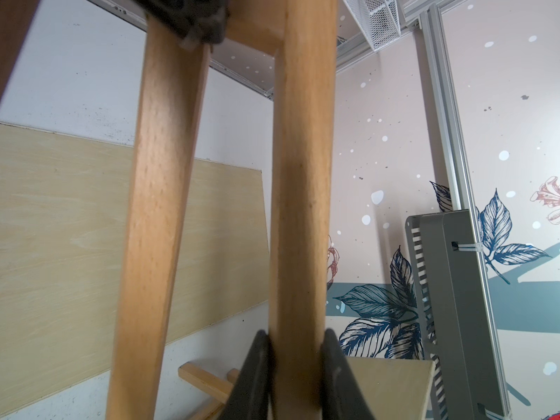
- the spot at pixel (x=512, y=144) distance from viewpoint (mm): 409
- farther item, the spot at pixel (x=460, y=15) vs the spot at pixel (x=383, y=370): spot at pixel (x=460, y=15)
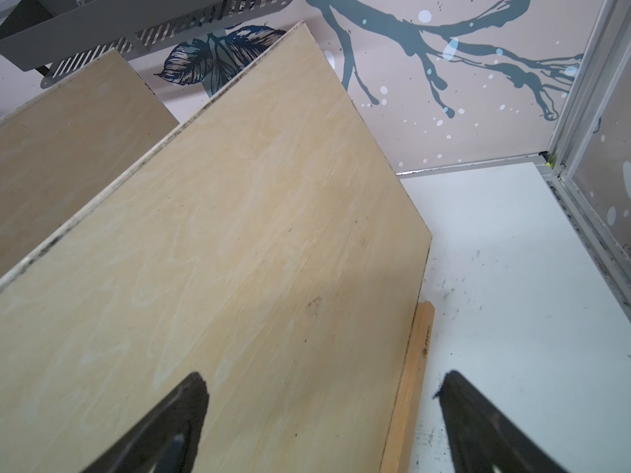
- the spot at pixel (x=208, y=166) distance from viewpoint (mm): 171
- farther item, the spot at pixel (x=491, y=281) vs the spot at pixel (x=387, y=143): spot at pixel (x=387, y=143)
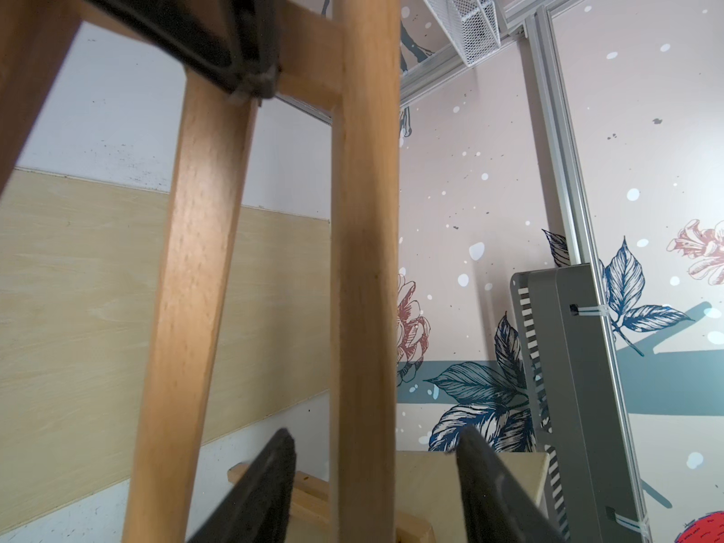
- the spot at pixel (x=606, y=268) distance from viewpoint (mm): 462
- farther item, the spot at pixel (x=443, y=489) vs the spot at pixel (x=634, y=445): spot at pixel (x=634, y=445)
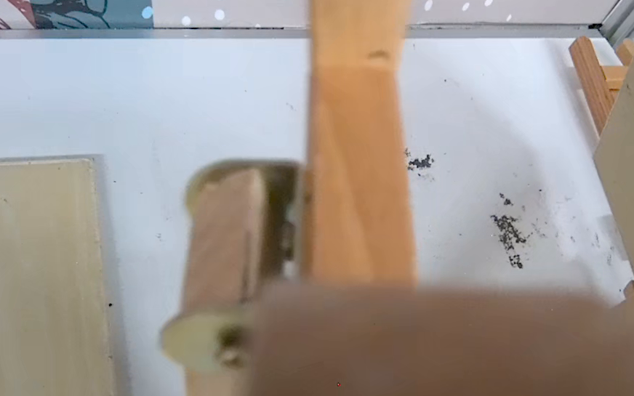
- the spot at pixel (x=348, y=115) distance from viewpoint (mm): 75
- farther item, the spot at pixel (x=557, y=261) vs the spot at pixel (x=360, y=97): spot at pixel (x=557, y=261)
